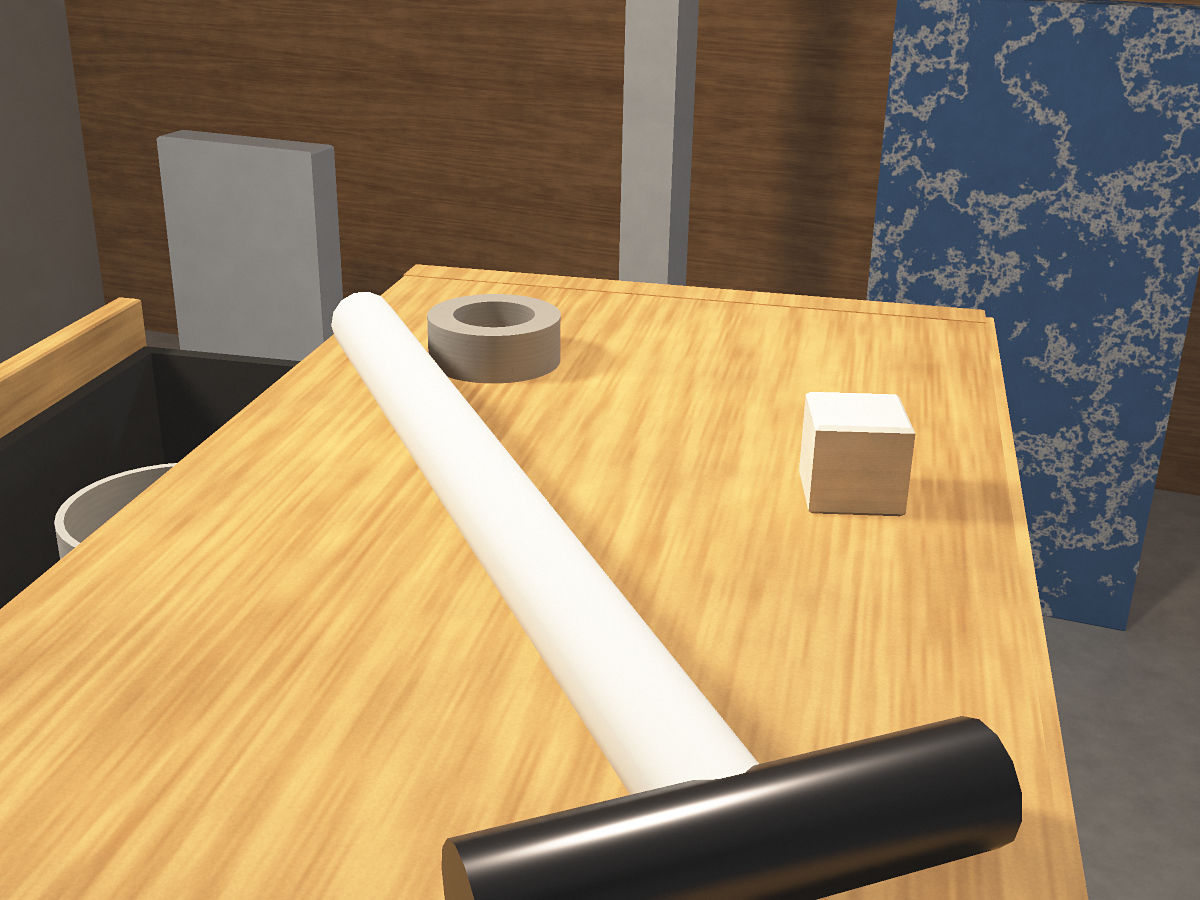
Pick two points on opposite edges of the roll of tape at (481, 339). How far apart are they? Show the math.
Physical size ≈ 5.0 cm
Edges: (428, 339), (560, 339)
Size in pixels = 560 - 428 = 132 px
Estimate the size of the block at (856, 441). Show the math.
Physical size ≈ 3.8 cm
Edges: (854, 514), (859, 393)
Size in pixels = √((859 - 854)² + (514 - 393)²) = 121 px
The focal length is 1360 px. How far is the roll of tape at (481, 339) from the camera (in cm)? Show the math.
Depth = focal length × physical size / size in pixels = 1360 × 5.0 / 132 = 51.5 cm
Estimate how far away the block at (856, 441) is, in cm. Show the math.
Depth = focal length × physical size / size in pixels = 1360 × 3.8 / 121 = 42.7 cm
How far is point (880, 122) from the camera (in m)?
3.350
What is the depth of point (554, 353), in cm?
52.7
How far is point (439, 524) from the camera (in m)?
0.408
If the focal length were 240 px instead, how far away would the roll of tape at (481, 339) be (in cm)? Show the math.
Depth = focal length × physical size / size in pixels = 240 × 5.0 / 132 = 9.1 cm
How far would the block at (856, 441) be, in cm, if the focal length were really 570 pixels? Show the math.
Depth = focal length × physical size / size in pixels = 570 × 3.8 / 121 = 17.9 cm
